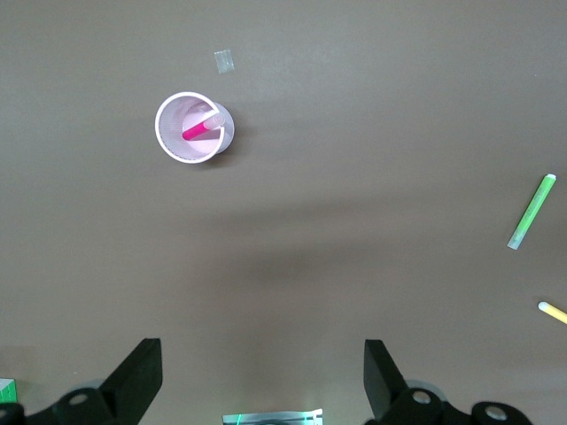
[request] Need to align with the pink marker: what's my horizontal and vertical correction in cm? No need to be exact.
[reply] Translate 8 cm left and 16 cm up.
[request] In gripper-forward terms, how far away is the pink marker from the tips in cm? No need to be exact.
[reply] 28 cm more.
